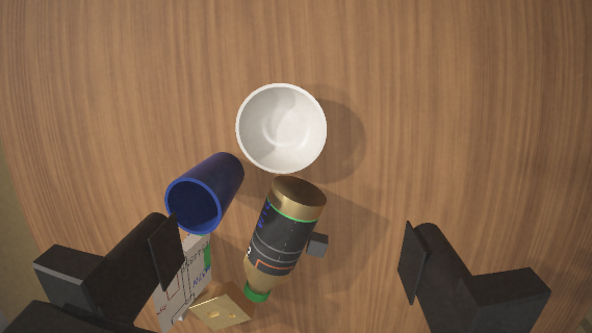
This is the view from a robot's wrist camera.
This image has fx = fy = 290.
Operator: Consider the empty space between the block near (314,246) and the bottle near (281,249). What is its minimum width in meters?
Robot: 0.005
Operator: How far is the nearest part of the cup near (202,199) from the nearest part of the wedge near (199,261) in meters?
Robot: 0.056
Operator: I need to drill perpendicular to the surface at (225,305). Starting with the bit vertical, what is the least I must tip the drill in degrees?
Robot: 0
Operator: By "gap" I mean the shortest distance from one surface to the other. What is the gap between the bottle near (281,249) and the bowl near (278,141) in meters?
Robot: 0.005
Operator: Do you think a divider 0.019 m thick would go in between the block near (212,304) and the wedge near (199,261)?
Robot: no
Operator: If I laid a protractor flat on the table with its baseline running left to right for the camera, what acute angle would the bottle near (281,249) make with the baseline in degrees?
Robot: 69
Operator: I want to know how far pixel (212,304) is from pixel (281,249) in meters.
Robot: 0.156
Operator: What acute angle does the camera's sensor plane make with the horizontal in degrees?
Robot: 20
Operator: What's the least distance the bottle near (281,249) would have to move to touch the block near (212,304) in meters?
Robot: 0.029
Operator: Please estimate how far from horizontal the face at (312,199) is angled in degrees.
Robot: 90
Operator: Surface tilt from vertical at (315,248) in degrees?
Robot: 89
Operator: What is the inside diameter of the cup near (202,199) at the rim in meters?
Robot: 0.045
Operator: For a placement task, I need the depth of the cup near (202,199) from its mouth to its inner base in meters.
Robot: 0.079
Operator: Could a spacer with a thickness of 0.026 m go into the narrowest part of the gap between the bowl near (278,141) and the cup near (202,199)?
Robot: no
